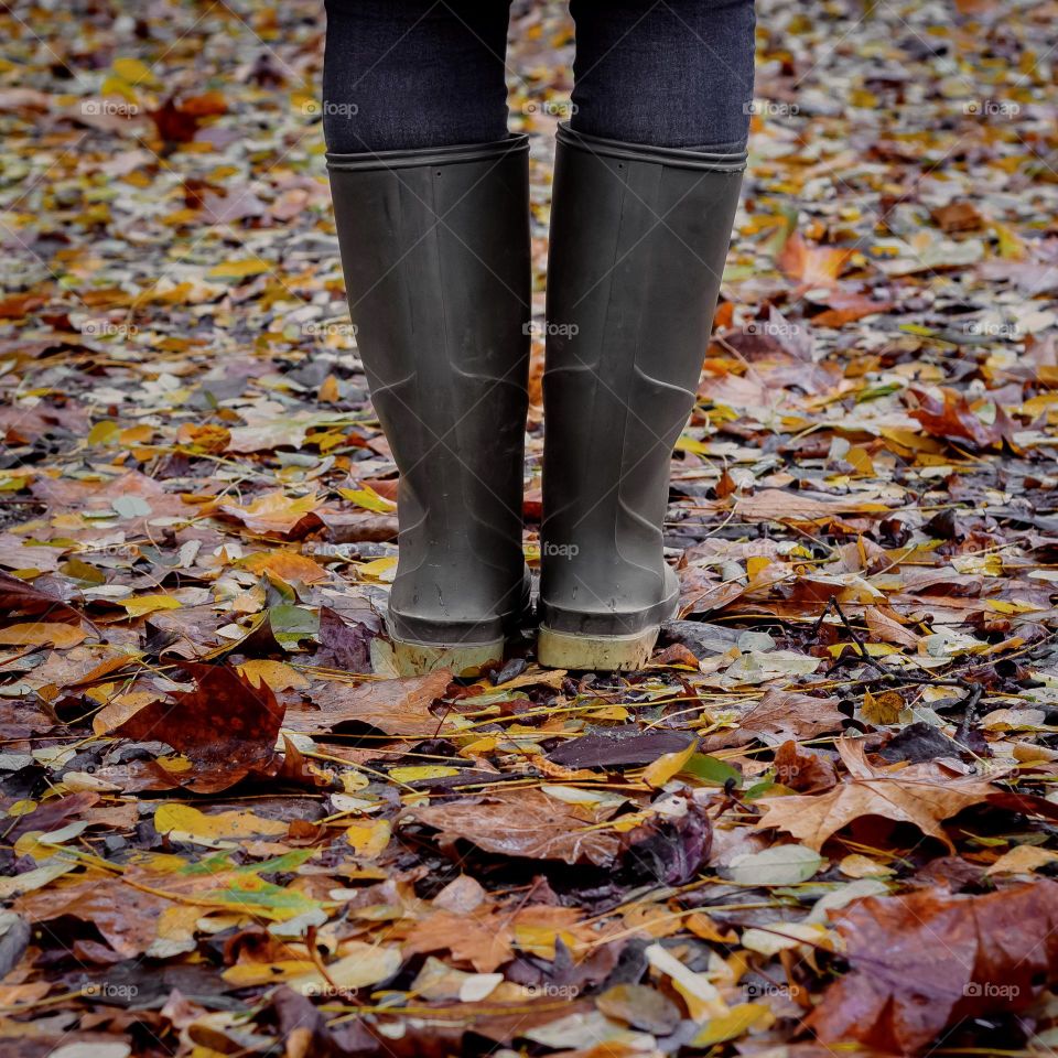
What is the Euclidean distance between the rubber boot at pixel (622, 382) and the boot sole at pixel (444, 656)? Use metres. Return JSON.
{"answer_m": 0.23}
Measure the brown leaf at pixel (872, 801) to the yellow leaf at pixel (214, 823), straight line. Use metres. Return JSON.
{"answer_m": 0.39}
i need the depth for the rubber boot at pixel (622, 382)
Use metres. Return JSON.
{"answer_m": 1.30}
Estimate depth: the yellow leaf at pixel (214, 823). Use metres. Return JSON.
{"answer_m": 1.17}
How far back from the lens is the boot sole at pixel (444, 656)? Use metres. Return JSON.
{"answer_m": 1.36}
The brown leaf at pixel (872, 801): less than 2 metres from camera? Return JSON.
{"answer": true}
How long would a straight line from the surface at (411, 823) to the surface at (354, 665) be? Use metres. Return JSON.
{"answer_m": 0.26}
